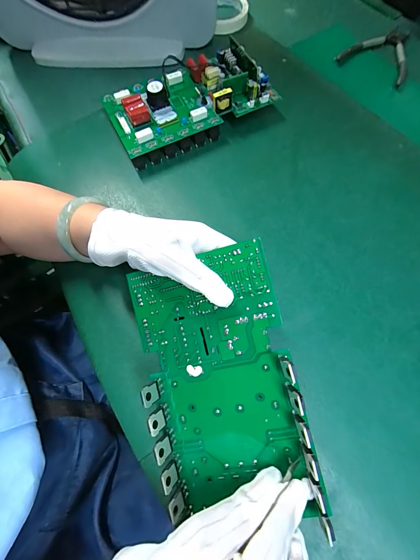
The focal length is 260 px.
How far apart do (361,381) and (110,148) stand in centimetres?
43.4

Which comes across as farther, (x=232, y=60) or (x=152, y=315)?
(x=232, y=60)

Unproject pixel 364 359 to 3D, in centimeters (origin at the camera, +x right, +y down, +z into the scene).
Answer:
(16.5, 8.5, 28.0)

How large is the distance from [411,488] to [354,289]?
0.643ft

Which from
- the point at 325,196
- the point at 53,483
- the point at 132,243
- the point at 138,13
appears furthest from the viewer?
the point at 138,13

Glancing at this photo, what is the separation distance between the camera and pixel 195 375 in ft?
0.758

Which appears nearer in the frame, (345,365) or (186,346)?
(186,346)

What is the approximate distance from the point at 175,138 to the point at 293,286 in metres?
0.249

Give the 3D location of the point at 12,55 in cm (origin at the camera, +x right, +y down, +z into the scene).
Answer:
(-33.6, -38.2, 44.4)

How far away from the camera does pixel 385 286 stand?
1.012 feet

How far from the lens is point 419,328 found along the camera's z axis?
289 mm

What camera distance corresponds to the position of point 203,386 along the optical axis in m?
0.230

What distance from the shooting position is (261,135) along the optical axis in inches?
15.49

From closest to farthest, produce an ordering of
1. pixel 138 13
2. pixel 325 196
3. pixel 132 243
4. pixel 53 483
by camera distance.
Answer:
pixel 132 243 → pixel 53 483 → pixel 325 196 → pixel 138 13

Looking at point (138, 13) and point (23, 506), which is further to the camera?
point (138, 13)

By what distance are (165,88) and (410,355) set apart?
0.433m

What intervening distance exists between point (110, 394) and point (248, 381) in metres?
0.150

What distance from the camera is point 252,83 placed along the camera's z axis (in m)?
0.357

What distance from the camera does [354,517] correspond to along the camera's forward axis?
0.235 meters

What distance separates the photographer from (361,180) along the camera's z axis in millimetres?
365

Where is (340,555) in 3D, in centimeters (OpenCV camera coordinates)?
(11.3, 23.8, 22.6)

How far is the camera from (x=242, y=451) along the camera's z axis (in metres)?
0.223

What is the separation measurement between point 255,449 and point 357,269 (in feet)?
0.762
